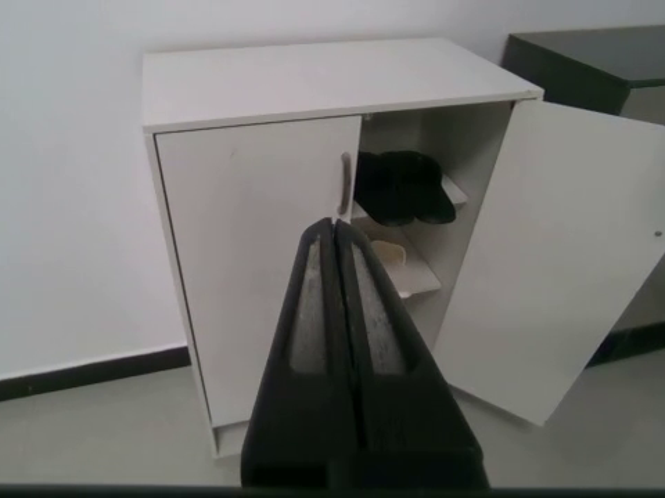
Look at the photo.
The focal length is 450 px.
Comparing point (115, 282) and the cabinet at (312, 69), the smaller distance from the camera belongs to the cabinet at (312, 69).
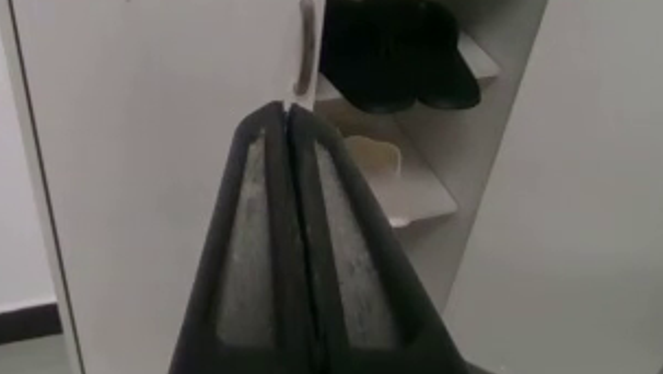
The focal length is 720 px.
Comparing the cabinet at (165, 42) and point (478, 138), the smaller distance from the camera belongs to the cabinet at (165, 42).
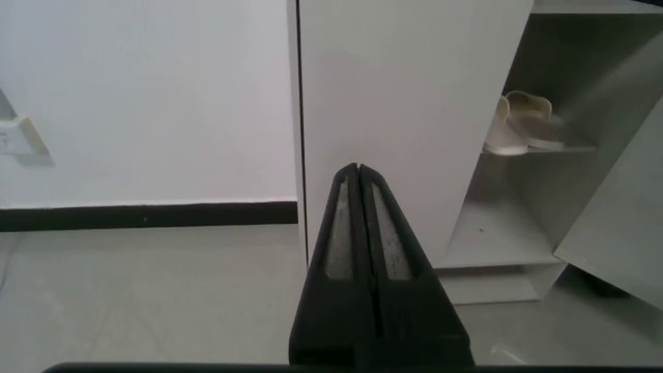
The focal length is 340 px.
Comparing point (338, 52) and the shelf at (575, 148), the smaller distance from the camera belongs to point (338, 52).
